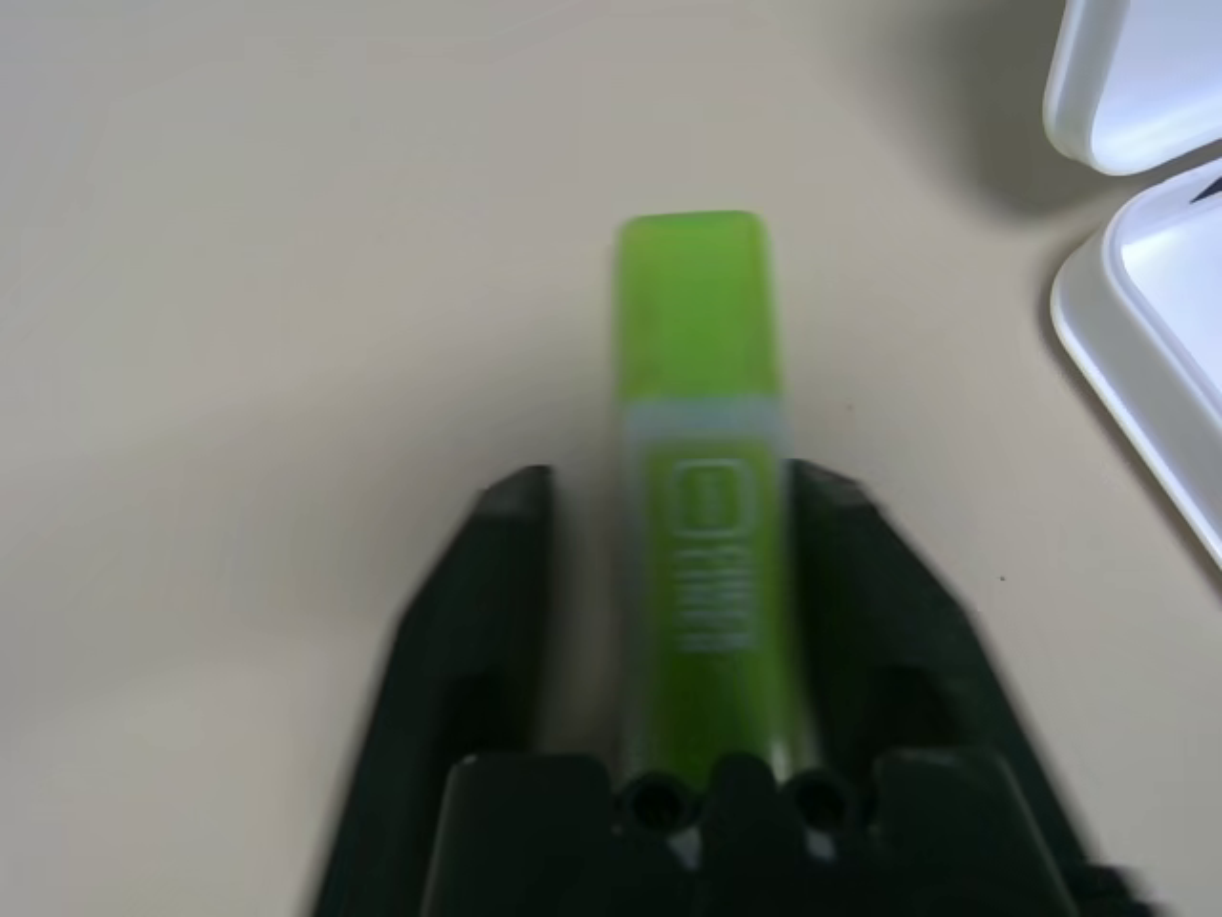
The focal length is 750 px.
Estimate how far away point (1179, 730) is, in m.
0.106
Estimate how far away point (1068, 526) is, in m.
0.116
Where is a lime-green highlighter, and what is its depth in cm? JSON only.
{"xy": [715, 679], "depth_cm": 9.6}
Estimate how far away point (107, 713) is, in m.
0.108
